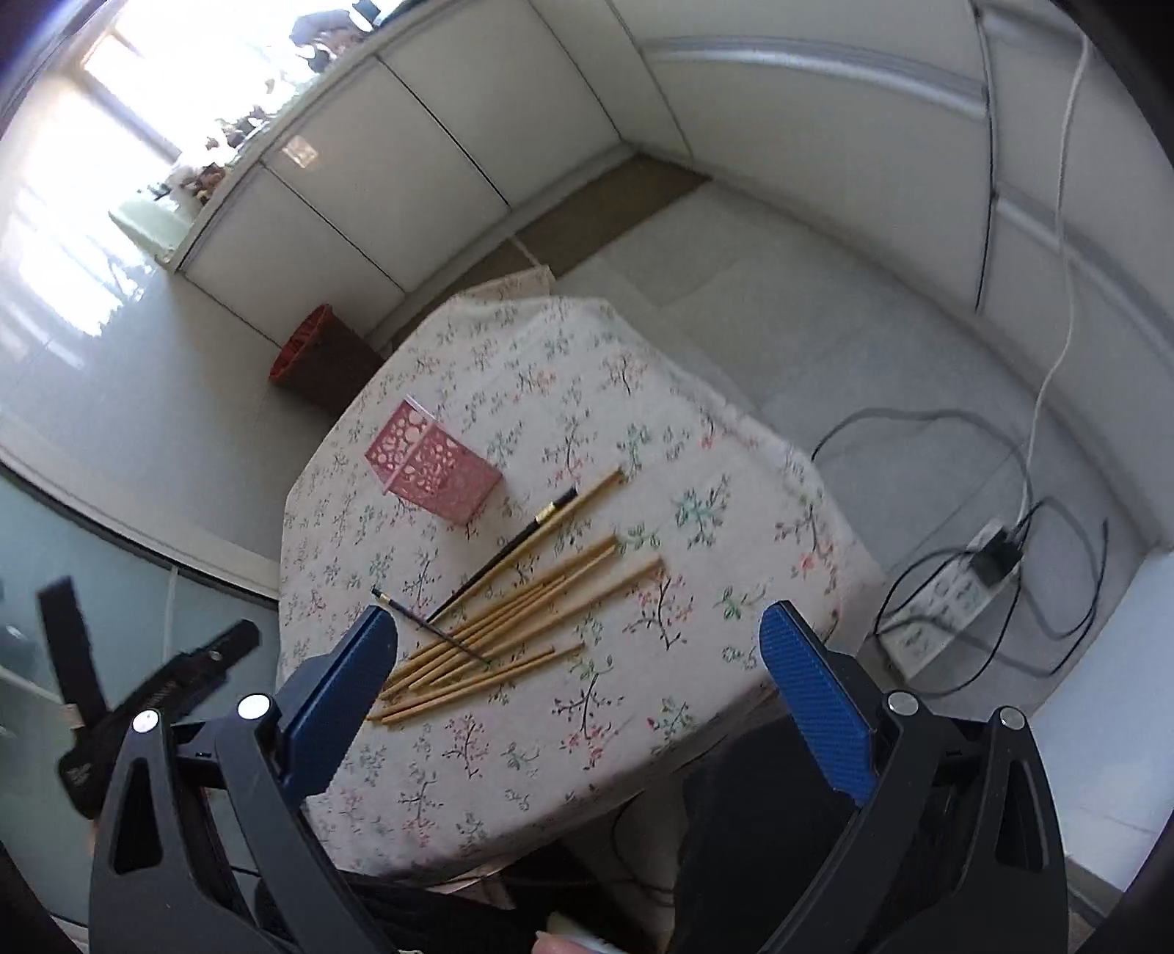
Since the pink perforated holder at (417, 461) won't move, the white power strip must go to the left in the image to meet it.
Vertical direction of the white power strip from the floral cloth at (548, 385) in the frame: down
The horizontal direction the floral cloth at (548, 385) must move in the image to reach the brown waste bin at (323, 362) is left.
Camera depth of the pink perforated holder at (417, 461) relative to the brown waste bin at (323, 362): closer.
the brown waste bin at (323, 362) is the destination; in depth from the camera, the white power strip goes farther
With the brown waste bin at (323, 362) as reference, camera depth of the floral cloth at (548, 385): closer.
